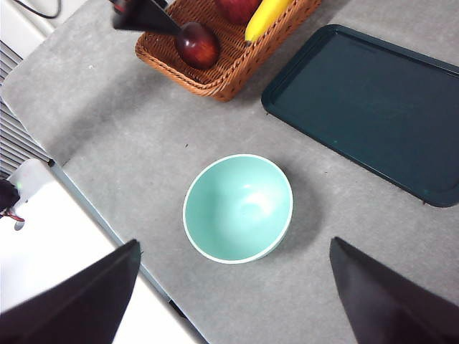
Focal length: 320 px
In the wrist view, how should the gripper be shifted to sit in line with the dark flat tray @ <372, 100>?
0.168 meters to the right and 0.009 meters up in the tool frame.

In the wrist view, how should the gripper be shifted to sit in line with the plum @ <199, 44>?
0.052 meters to the left and 0.074 meters up in the tool frame.

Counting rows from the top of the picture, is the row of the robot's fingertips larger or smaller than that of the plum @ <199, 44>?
The row number is larger for the robot's fingertips.

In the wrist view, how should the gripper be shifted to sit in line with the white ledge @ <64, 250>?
0.240 meters to the left and 0.196 meters down in the tool frame.

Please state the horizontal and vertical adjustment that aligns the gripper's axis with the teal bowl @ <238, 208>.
Aligning the claw with the teal bowl @ <238, 208> in the tool frame takes 0.004 meters to the right and 0.115 meters down.

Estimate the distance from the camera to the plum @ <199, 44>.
Looks like 0.464 meters.

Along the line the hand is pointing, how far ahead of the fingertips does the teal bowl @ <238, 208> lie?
Around 0.248 meters to go.

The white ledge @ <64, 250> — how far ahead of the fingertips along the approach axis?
Roughly 0.280 meters ahead of the tips.

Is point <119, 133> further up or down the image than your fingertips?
In the image, point <119, 133> appears further up.

